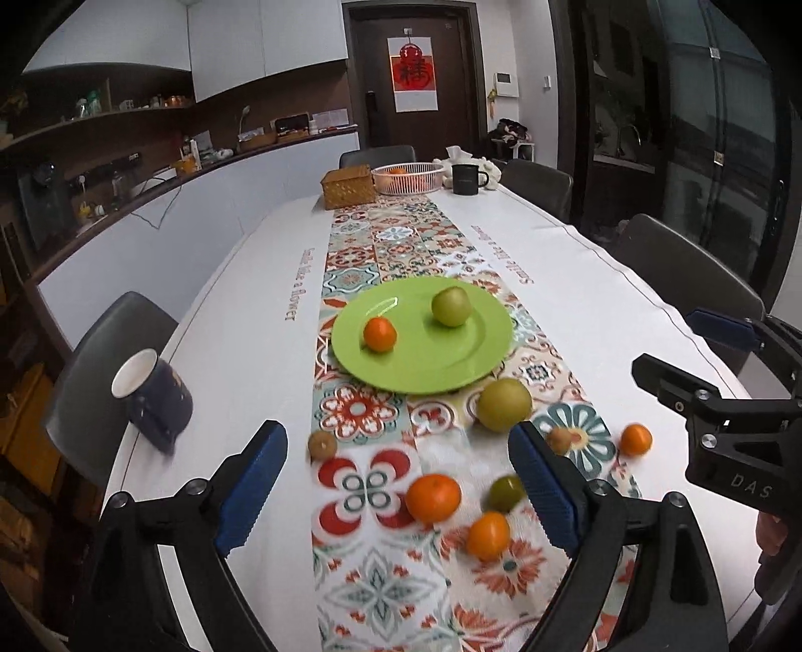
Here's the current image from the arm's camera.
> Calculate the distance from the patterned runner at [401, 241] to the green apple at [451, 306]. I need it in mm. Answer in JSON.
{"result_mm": 317}
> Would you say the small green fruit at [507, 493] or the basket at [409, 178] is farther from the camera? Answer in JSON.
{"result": "basket"}
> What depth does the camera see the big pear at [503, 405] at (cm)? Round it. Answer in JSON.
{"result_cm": 25}
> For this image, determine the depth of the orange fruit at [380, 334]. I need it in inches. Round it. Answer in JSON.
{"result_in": 13}
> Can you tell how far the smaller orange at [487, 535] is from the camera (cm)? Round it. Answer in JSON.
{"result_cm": 18}
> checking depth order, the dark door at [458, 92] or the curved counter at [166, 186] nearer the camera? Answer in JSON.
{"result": "curved counter"}
